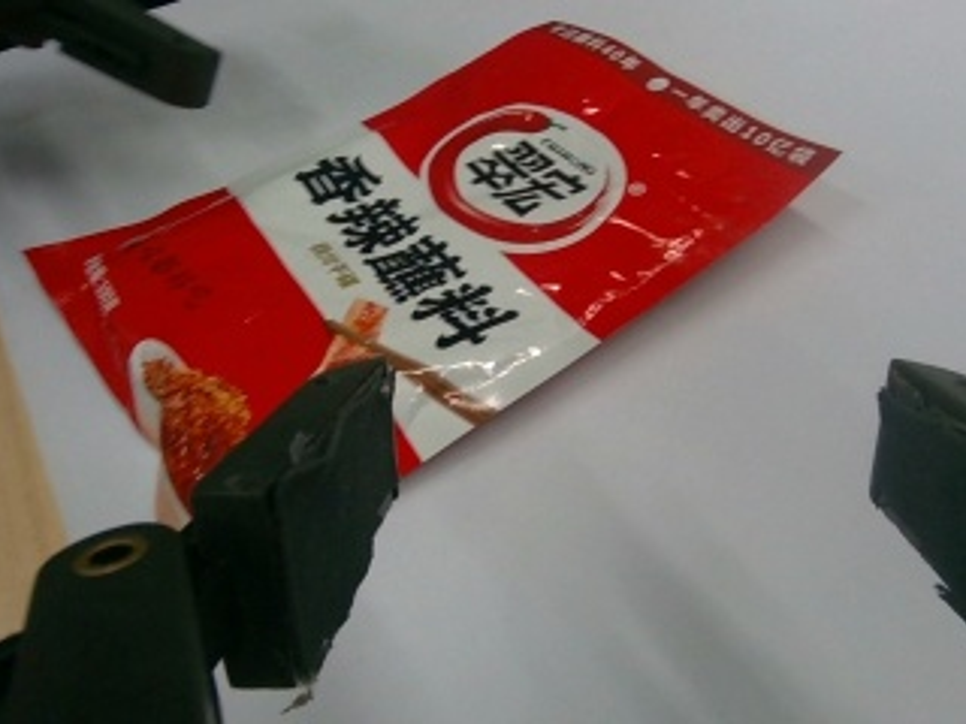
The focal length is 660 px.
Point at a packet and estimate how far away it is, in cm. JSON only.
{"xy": [454, 248], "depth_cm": 21.7}
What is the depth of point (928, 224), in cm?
22.6
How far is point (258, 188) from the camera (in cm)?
23.6
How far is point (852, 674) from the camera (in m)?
0.15
